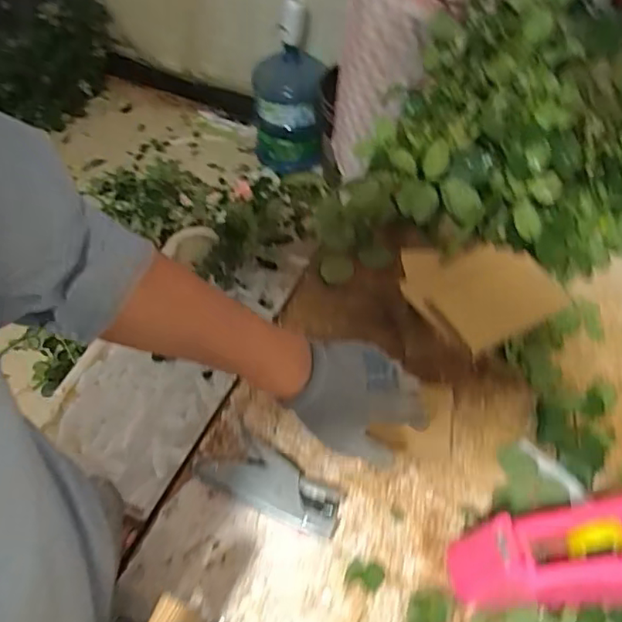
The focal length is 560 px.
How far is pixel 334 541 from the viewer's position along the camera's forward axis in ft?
1.910

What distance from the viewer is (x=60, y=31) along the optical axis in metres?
1.955

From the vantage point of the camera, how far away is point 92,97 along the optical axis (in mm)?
2137

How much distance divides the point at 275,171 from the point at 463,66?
115.8 cm

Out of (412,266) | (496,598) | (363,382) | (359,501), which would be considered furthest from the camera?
(412,266)

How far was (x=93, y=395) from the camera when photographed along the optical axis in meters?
1.206

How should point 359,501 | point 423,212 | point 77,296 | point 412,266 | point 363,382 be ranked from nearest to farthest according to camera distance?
point 77,296 < point 363,382 < point 359,501 < point 412,266 < point 423,212

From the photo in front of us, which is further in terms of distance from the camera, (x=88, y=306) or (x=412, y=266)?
(x=412, y=266)

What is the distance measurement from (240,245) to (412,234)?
618 mm

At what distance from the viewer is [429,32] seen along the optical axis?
1041 mm

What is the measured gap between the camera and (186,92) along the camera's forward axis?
2.132m

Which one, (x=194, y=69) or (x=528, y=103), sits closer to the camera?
(x=528, y=103)

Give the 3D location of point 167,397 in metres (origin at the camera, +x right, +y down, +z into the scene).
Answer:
(-0.299, 0.180, 1.169)

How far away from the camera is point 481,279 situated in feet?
2.112

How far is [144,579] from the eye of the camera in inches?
21.40

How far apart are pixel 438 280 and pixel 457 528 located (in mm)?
271

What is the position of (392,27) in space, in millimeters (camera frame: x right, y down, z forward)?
(175, -611, 1208)

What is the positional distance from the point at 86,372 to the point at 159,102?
4.395 ft

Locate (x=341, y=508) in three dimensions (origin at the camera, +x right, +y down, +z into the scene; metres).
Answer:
(0.033, 0.212, 0.606)

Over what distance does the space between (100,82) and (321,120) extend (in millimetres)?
927

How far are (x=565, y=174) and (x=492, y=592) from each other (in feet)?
1.914

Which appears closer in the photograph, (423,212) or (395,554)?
(395,554)

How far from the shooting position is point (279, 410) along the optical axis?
65.9 centimetres
